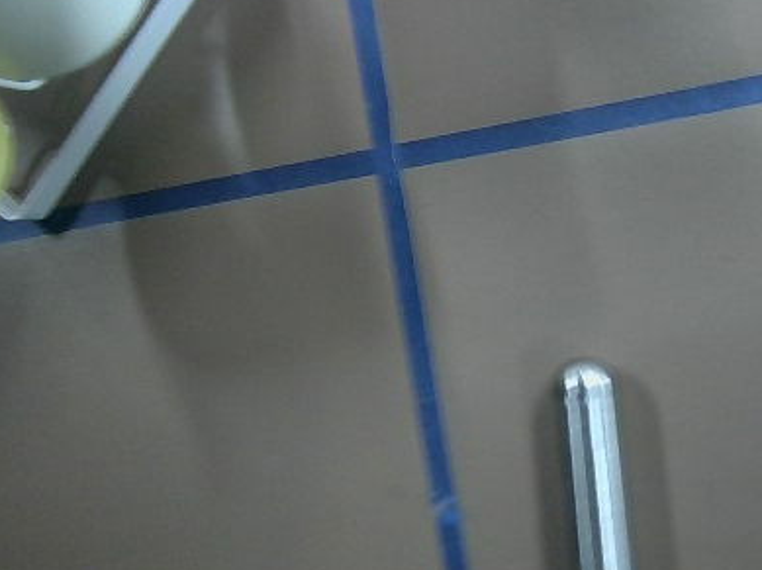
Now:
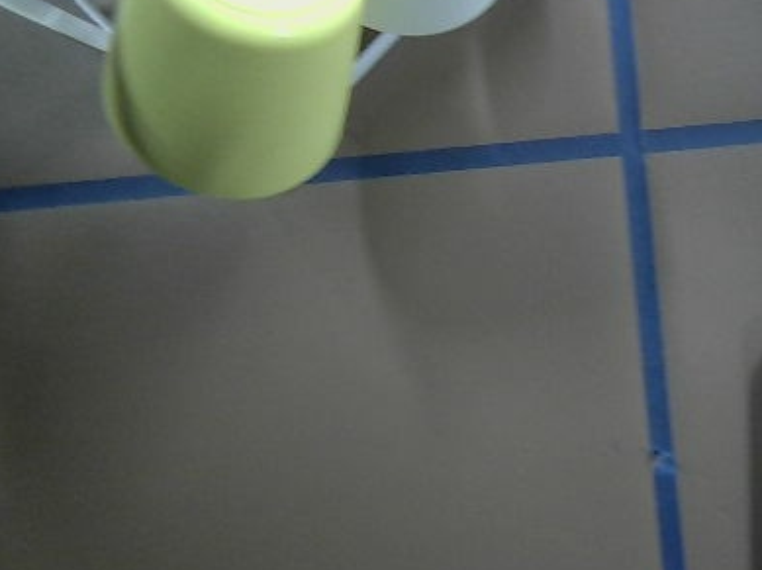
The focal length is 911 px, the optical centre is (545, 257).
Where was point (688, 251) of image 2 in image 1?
[455, 275]
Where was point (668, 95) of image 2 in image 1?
[421, 102]
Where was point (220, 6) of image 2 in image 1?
out of view
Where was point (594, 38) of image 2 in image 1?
[338, 47]
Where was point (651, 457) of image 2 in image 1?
[432, 504]
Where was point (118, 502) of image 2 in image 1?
out of view
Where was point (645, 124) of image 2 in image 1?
[398, 136]
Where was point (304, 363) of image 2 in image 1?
[90, 410]
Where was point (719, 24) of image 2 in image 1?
[469, 16]
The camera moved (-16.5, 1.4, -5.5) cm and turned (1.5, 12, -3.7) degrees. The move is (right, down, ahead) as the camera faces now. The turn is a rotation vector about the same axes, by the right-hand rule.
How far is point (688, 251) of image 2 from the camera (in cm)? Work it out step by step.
Match in image 1: (455, 275)
Lens distortion: small
With the camera's turn undone = (455, 275) rotated by (-1.5, -12, 3.7) degrees = (253, 288)
Parallax in x = 253 − 688 = -435 px
Pixels from centre = 253 − 545 = -292 px
Depth = (focal length × move right − pixels from centre × move ahead) / parallax = (911 × (-16.5) − (-292) × (-5.5)) / (-435) = (-15031.5 − 1606) / (-435) = -16637.5 / (-435) = 38.2 cm
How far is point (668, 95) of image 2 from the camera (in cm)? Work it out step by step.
Match in image 1: (421, 102)
Lens distortion: small
With the camera's turn undone = (421, 102) rotated by (-1.5, -12, 3.7) degrees = (229, 105)
Parallax in x = 229 − 668 = -439 px
Pixels from centre = 229 − 545 = -316 px
Depth = (focal length × move right − pixels from centre × move ahead) / parallax = (911 × (-16.5) − (-316) × (-5.5)) / (-439) = (-15031.5 − 1738) / (-439) = -16769.5 / (-439) = 38.2 cm
